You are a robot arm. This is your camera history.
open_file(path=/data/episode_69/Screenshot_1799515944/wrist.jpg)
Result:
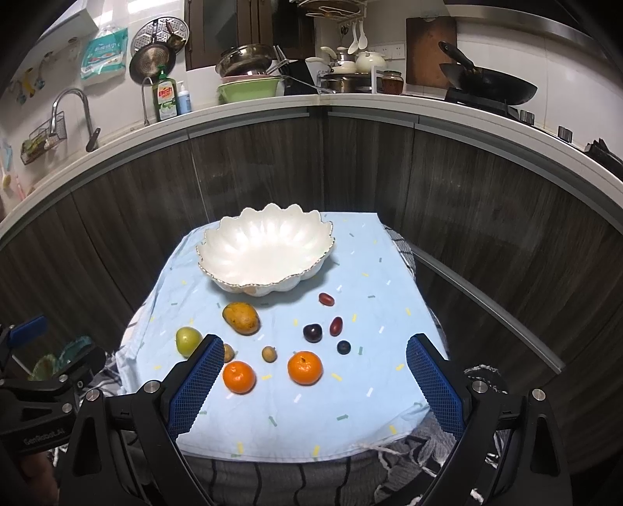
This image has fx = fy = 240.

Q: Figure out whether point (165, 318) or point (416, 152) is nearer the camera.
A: point (165, 318)
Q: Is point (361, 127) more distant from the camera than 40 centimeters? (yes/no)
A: yes
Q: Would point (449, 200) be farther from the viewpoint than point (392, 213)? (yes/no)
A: no
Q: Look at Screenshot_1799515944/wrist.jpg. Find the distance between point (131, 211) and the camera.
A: about 53.0 centimeters
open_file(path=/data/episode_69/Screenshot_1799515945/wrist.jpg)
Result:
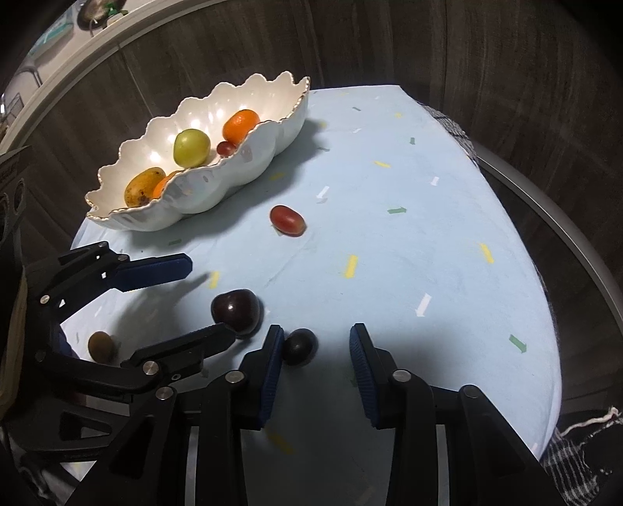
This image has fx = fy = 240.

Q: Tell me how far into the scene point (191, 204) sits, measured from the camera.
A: about 15.7 centimeters
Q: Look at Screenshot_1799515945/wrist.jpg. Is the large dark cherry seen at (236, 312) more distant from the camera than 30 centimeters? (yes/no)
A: no
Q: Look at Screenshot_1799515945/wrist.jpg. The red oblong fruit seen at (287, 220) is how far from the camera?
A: about 16.4 centimeters
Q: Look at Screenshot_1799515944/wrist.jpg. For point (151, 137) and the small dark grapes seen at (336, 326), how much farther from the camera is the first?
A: about 8.5 centimeters
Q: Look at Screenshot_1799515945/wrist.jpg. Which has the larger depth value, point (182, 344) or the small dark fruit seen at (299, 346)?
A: the small dark fruit seen at (299, 346)
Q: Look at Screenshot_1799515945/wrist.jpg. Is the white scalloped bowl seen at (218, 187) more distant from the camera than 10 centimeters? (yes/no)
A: yes
